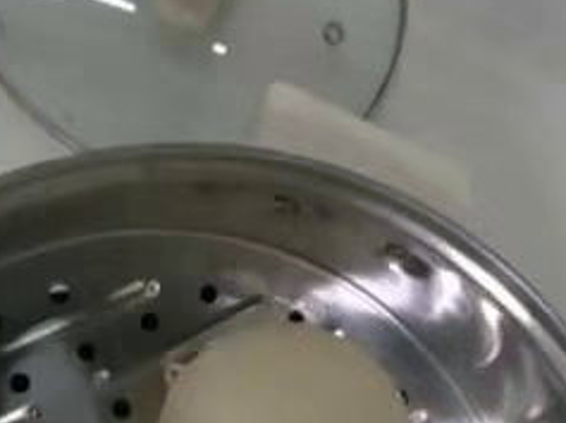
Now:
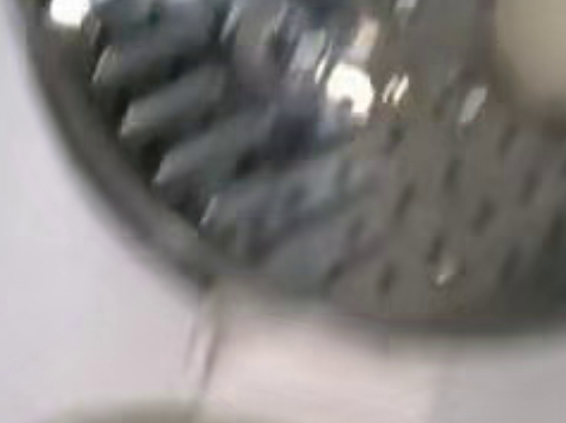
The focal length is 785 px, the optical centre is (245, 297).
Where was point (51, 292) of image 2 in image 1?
out of view
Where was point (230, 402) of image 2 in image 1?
out of view
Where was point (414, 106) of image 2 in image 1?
out of view
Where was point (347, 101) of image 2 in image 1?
out of view
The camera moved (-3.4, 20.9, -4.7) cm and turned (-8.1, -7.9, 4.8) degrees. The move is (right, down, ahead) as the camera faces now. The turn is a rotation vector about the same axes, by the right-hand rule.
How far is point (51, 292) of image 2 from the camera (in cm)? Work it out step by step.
Match in image 1: out of view, so can't triangulate
Estimated depth ≈ 44.1 cm
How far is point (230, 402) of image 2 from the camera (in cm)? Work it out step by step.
Match in image 1: out of view, so can't triangulate
Estimated depth ≈ 45.1 cm
